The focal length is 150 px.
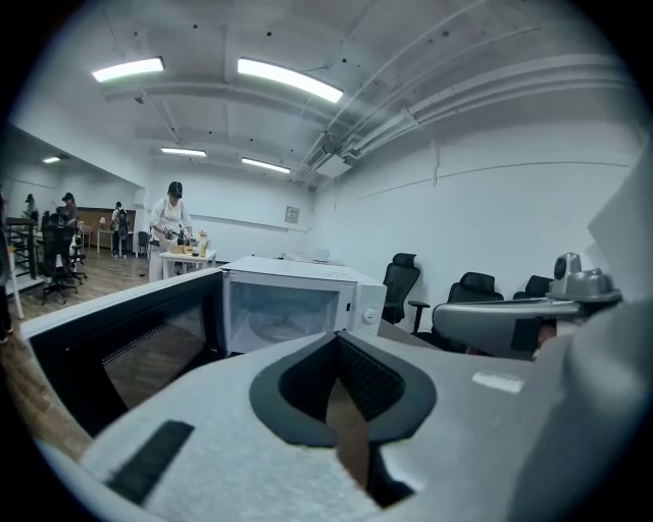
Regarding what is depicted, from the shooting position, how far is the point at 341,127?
2437 mm

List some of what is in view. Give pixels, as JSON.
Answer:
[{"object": "plate", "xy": [278, 327]}]

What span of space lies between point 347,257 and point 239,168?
428.5 cm

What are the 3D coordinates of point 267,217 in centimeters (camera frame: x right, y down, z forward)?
(-198.9, -135.1, 468.6)

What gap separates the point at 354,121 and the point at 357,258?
2586mm

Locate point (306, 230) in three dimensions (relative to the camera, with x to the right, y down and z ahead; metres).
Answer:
(-0.803, -1.004, 5.317)

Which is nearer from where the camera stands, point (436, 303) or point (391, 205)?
point (436, 303)

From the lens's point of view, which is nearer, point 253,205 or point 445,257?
point 445,257

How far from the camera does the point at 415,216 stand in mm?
1824

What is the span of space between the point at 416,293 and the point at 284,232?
14.406 feet

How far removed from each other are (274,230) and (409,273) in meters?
4.38

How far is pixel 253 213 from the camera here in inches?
175.93

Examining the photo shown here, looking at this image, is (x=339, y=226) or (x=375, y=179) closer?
(x=375, y=179)

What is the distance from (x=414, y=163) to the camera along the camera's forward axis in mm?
1835

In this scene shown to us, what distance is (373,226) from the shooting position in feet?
8.23

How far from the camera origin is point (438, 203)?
155.4 centimetres

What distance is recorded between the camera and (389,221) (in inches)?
87.48

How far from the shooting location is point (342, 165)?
9.805ft
